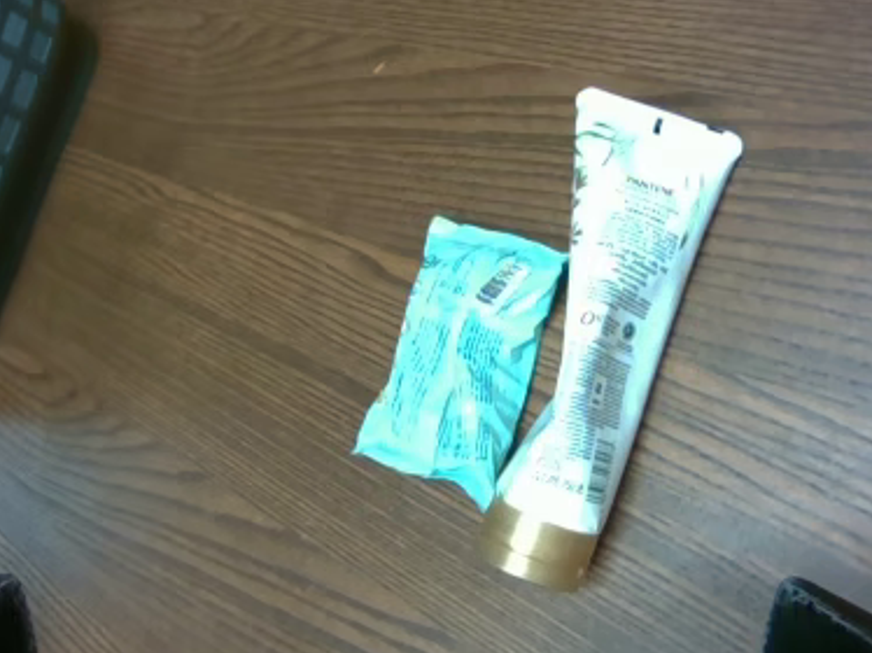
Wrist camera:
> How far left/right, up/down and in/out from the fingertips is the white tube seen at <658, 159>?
10.9 centimetres to the right; 1.0 centimetres up; 24.7 centimetres forward
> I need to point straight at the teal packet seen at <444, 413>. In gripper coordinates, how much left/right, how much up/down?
2.2 centimetres to the right; 10.5 centimetres down
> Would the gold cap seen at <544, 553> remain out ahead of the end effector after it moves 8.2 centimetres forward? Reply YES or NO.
YES
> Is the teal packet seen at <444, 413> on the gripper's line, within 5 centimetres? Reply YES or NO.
NO
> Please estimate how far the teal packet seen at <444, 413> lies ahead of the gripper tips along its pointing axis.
Roughly 23.3 centimetres
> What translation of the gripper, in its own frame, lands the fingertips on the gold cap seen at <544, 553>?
5.9 centimetres to the right; 13.2 centimetres down; 16.9 centimetres forward
